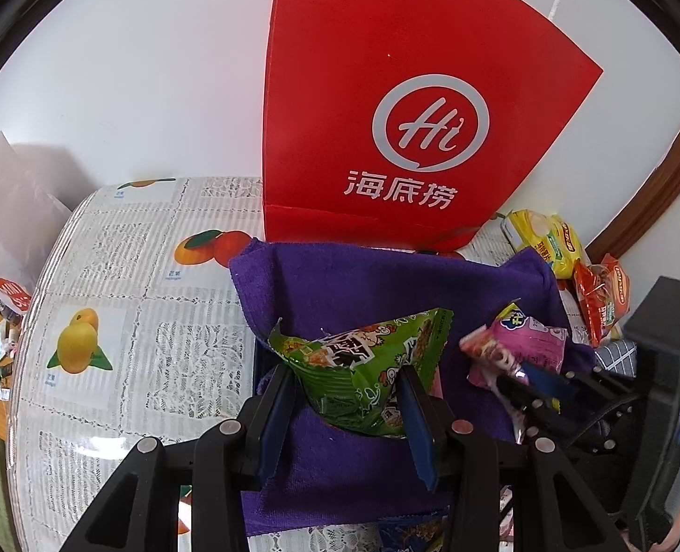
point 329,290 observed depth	24.3 centimetres
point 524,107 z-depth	14.6 centimetres
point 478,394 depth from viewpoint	21.9 centimetres
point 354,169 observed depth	20.6 centimetres
